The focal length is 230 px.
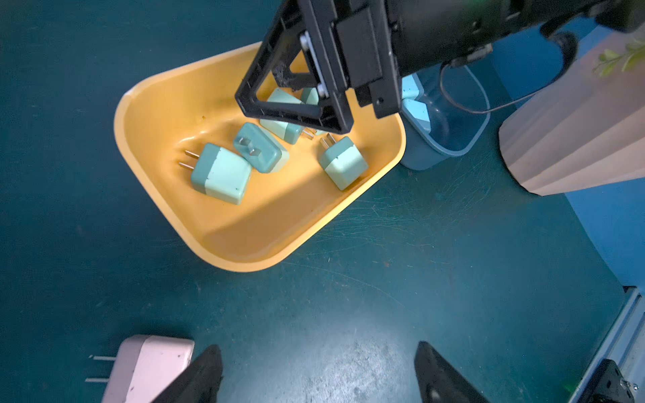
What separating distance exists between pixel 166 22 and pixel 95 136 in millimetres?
145

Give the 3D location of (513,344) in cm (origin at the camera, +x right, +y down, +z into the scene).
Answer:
(26.5, 16.6, 30.6)

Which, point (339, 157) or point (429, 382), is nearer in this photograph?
point (429, 382)

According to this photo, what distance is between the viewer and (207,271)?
20.3cm

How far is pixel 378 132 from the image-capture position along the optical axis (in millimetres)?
265

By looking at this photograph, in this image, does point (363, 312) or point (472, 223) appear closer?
point (363, 312)

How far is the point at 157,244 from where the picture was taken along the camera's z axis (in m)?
0.195

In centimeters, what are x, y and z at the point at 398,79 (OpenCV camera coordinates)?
(4.3, -6.8, 12.1)

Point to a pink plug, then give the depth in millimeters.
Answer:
[150, 362], 156 millimeters

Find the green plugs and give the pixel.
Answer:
[222,174]

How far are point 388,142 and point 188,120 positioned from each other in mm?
204

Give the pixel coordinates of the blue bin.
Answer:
[454, 147]

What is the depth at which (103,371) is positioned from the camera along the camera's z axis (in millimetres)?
165

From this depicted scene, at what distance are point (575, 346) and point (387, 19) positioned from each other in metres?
0.519

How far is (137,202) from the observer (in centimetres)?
19.8

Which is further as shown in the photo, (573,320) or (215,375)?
(573,320)

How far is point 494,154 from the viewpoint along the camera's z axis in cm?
39.3

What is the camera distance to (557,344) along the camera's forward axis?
13.19 inches

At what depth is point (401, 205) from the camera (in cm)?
29.7

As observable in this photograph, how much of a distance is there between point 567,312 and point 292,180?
1.562 feet
